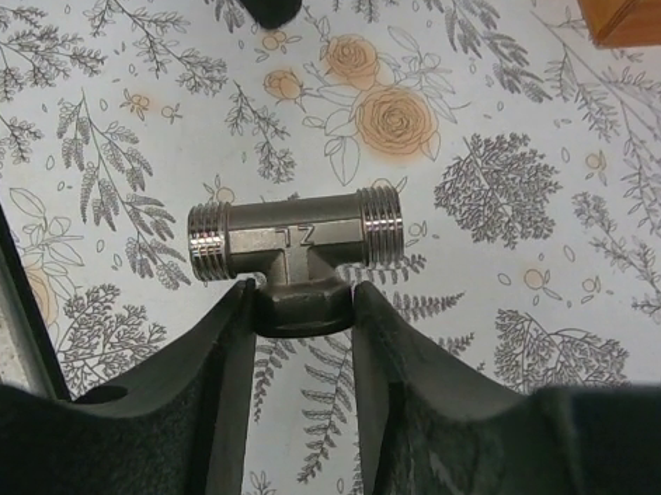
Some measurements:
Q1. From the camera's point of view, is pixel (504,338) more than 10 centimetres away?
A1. yes

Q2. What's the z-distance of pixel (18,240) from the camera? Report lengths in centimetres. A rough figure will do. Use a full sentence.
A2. The camera sees pixel (18,240) at a depth of 23 centimetres.

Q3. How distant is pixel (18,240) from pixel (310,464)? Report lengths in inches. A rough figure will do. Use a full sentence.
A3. As the crow flies, pixel (310,464) to pixel (18,240) is 6 inches.

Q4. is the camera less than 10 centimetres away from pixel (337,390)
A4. no

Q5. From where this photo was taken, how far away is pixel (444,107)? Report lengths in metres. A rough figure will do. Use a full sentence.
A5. The distance from the camera to pixel (444,107) is 0.27 metres.

